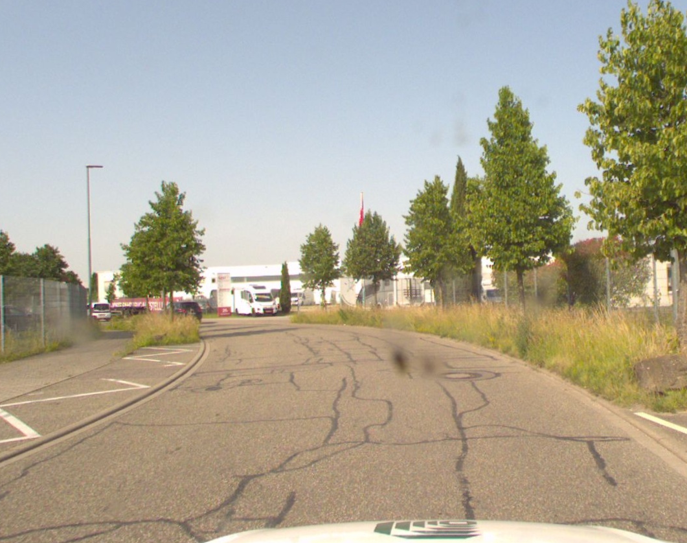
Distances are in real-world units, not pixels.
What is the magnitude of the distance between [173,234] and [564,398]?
1851 centimetres

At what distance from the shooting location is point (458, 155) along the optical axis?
1241 inches

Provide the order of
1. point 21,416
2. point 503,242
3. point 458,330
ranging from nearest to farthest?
point 21,416 < point 503,242 < point 458,330

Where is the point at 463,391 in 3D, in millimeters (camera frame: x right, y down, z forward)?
(1812, 1740, 9114)

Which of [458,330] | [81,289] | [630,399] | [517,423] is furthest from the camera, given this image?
[81,289]

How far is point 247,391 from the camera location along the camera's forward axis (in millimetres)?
10171

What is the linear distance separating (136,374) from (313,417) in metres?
6.62

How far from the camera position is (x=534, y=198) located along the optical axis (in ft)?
49.1

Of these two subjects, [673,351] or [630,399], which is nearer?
[630,399]

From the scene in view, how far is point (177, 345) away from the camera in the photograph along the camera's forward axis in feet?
69.3

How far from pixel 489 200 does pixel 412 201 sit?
943 centimetres

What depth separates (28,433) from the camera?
7.89 metres

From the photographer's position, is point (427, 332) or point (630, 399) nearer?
point (630, 399)

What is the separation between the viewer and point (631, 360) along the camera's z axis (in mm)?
8556

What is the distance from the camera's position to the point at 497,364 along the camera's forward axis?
12149 mm

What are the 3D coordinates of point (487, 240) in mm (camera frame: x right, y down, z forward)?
(3726, -784, 15587)

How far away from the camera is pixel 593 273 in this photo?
17835 millimetres

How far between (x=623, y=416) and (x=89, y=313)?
29082mm

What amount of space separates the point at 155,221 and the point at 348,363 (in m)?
13.7

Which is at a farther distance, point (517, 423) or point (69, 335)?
point (69, 335)

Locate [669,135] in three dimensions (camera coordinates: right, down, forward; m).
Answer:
(4.52, -1.85, 8.20)

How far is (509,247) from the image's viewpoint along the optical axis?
15378 millimetres

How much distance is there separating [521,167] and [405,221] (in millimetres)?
9014
